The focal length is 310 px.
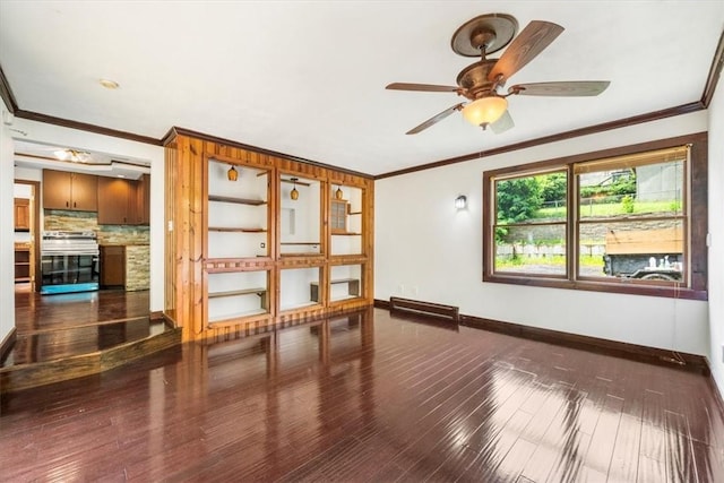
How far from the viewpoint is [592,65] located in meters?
2.44

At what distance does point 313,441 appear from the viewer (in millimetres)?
1951

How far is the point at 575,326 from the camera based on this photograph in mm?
3982

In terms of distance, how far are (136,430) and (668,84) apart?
16.7 ft

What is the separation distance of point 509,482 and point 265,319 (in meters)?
3.84

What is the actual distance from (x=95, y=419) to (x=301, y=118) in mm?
3190

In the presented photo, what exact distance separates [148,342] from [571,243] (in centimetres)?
529

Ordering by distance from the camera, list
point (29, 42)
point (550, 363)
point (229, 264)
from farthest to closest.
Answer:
point (229, 264)
point (550, 363)
point (29, 42)

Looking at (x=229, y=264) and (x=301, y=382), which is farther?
(x=229, y=264)

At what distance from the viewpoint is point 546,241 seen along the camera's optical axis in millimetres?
4336

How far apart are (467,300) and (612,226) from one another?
2.15m

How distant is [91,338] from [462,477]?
12.7 feet

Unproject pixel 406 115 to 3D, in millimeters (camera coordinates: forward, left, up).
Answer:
(3391, -493, 1385)

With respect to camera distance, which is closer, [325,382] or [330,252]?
[325,382]

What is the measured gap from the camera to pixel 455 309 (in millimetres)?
5070

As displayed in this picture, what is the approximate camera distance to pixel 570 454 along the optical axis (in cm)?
185

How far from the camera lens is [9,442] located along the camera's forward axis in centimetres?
191

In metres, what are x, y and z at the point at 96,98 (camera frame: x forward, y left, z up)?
(3.03, 2.62, 1.41)

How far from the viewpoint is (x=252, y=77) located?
8.59 ft

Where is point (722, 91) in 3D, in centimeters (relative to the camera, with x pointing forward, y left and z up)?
(244, -285, 119)

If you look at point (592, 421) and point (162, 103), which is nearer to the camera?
point (592, 421)

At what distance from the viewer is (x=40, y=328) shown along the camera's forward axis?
363 centimetres

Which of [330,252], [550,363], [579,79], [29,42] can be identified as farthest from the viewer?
[330,252]
